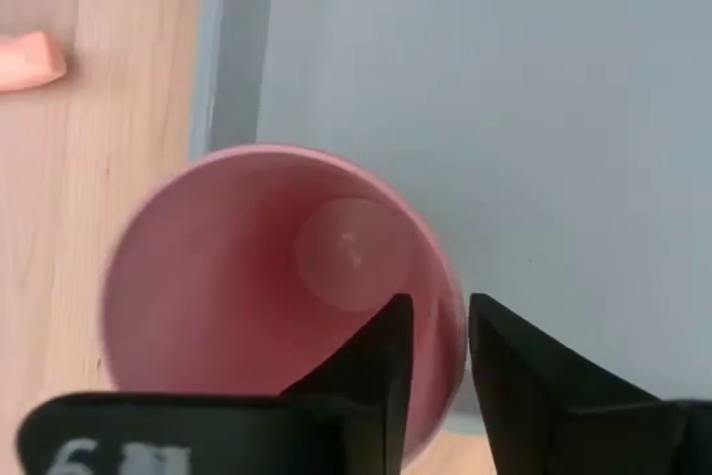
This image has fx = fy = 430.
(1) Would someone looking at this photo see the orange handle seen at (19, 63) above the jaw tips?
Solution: Yes.
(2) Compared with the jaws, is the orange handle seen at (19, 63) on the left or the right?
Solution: Going by the photo, left.
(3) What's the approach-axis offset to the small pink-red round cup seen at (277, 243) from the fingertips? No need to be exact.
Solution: That'd be 5 centimetres.
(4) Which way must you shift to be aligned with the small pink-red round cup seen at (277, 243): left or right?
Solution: Left!
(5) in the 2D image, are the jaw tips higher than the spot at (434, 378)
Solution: Yes.
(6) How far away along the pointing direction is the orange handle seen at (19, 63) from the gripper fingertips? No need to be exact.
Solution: Looks like 10 centimetres.
